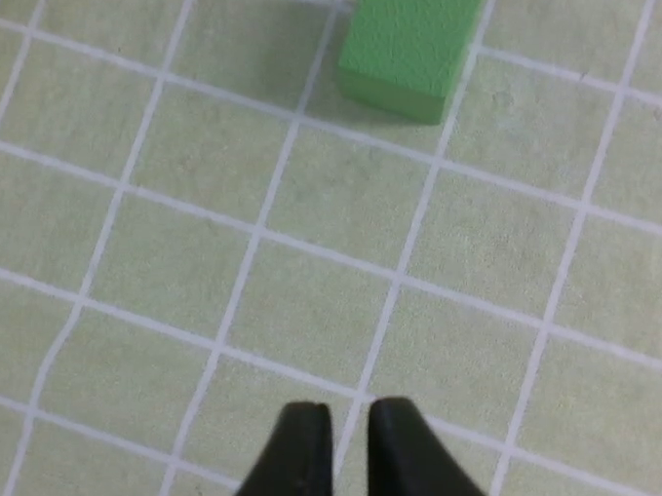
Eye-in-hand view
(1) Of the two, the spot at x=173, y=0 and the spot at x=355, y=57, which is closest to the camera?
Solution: The spot at x=355, y=57
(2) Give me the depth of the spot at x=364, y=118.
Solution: Approximately 296 mm
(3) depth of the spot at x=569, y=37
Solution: Approximately 296 mm
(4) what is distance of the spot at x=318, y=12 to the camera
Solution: Approximately 301 mm
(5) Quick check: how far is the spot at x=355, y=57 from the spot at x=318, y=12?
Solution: Approximately 47 mm
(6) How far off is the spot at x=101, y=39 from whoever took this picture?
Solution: Approximately 303 mm
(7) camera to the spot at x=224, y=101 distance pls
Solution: Approximately 298 mm
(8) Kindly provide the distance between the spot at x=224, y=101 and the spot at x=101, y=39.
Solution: Approximately 49 mm
